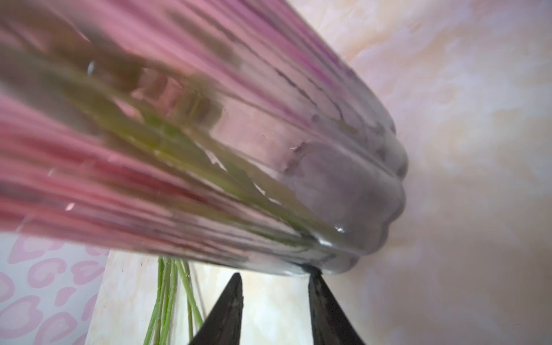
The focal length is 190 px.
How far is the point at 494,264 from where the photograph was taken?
3.09 inches

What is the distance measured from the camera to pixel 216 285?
0.607 feet

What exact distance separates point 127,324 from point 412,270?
1.297ft

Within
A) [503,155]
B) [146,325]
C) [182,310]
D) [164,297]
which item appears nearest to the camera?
[503,155]

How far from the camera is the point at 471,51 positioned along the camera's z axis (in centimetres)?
10.1

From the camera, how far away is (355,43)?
0.493ft

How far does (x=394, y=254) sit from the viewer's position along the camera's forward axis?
101 mm

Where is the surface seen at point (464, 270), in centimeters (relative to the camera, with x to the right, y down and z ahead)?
(8.2, 3.9, 8.3)

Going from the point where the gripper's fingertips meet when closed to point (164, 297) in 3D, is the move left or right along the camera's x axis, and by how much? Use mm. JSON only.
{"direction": "left", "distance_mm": 130}

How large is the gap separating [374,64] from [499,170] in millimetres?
91

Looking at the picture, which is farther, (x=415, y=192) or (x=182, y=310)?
(x=182, y=310)

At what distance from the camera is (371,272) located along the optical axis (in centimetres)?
10.5

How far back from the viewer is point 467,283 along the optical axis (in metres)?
0.082

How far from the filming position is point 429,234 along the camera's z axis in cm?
9.4

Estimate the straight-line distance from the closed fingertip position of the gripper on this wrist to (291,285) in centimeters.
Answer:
4.8

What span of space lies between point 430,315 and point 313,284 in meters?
0.056

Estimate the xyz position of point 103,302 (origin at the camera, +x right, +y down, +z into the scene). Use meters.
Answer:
(-0.358, 0.252, 0.402)

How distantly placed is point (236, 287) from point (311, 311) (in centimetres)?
3.5

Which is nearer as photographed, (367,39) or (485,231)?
(485,231)

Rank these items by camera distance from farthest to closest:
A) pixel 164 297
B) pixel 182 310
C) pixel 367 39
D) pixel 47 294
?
pixel 47 294, pixel 164 297, pixel 182 310, pixel 367 39

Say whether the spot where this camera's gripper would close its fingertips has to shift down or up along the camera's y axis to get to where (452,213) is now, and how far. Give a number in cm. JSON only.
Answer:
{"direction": "up", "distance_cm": 3.3}

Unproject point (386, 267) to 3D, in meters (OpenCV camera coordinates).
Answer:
(0.059, 0.046, 0.101)

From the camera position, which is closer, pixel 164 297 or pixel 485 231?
pixel 485 231

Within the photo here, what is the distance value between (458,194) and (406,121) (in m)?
0.045

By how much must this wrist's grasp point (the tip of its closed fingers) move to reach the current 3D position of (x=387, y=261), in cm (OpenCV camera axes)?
(6.1, -0.7, 0.7)

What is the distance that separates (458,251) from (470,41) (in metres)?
0.102

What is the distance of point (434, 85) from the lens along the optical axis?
0.355 ft
